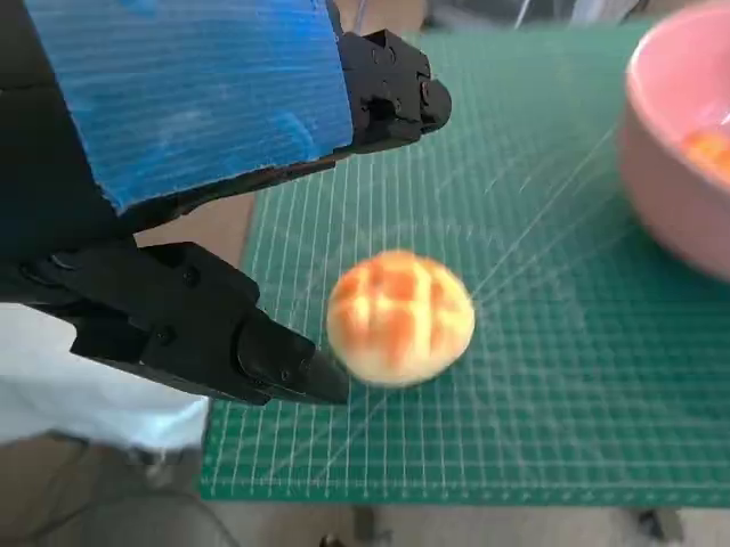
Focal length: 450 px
Q: Is pixel (565, 47) farther from the camera than the bun seen at (399, 318), or is it the other way around?
A: Pixel (565, 47).
Q: Measure how far the bun seen at (399, 318) and pixel (592, 370) are from each other. In millimetres, please. Roughly is fine. Write numbers in words.
A: One hundred twenty-four millimetres.
Q: What's the distance from my viewpoint to pixel (562, 71) (millimetres)? Roughly is fine. Write numbers in words.
A: Three hundred ninety-seven millimetres.
